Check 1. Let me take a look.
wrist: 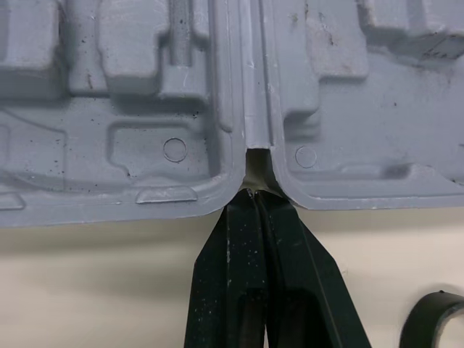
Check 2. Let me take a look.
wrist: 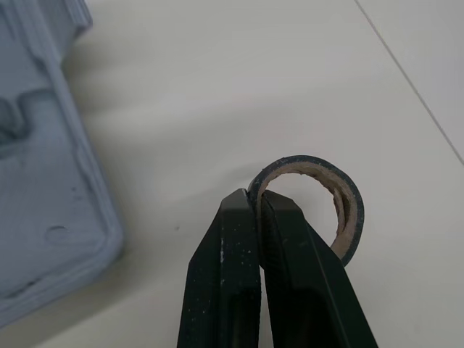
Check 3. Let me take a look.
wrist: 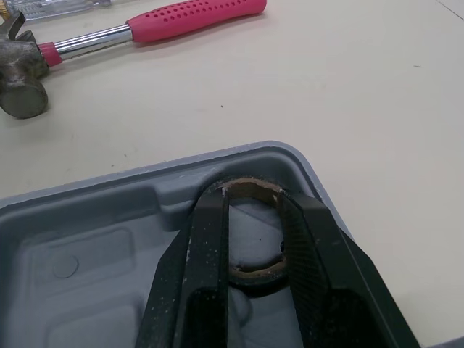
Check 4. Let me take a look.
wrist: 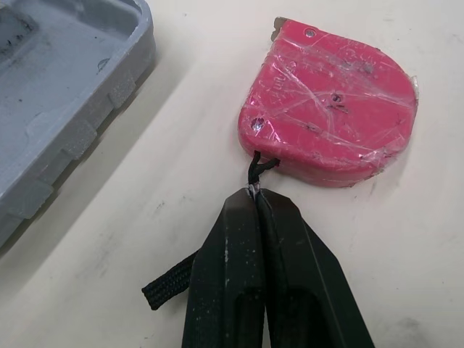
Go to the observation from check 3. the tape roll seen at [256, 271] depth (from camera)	92 millimetres.
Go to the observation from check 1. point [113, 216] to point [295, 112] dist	61 millimetres.
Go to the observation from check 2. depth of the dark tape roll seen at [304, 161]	93 millimetres.
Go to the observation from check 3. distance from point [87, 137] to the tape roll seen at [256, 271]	107 millimetres.
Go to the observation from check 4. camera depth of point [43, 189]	96 millimetres.
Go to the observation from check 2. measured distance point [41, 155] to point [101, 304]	61 millimetres.
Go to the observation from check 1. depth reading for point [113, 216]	73 millimetres.
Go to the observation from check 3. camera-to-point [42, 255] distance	100 millimetres.
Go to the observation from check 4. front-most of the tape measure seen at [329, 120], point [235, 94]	The tape measure seen at [329, 120].
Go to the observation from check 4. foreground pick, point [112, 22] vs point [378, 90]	Point [378, 90].
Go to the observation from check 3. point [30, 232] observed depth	98 millimetres.
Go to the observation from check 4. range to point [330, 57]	106 millimetres.
